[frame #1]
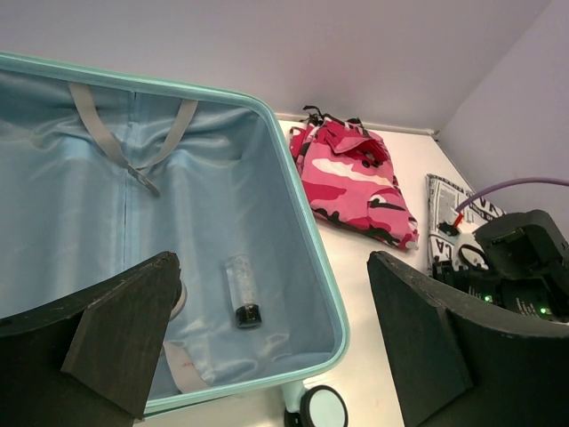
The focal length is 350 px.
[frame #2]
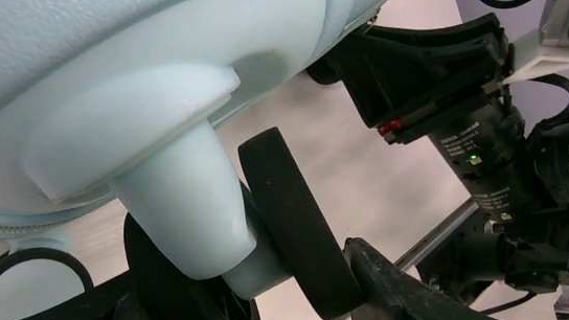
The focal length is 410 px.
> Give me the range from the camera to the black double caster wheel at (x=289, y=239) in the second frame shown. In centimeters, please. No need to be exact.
It's about 10cm away.
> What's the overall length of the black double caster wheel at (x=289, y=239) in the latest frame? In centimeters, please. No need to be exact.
Around 5cm long.
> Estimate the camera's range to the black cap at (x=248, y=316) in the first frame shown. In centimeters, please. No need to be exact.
The black cap at (x=248, y=316) in the first frame shown sits about 43cm away.
